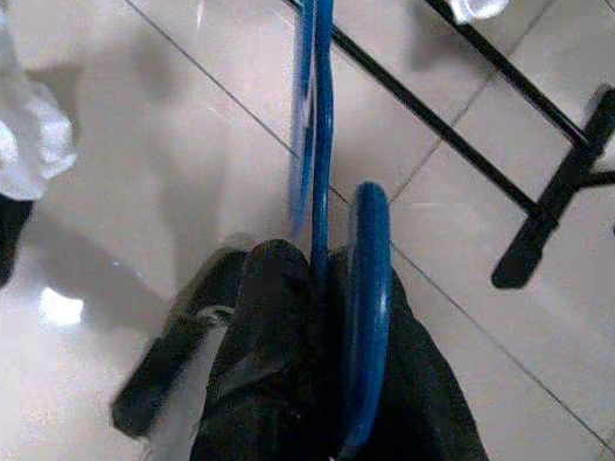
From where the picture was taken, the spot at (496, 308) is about 740 millimeters away.
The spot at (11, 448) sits 574 millimeters from the camera.
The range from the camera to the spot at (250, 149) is 646 millimeters.
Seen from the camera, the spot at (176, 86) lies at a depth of 624 millimeters.
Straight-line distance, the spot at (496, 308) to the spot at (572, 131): 304 millimeters.
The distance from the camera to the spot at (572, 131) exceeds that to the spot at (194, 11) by 129 millimeters.
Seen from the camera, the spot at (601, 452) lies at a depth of 802 millimeters.
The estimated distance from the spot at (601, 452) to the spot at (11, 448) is 902 millimeters.
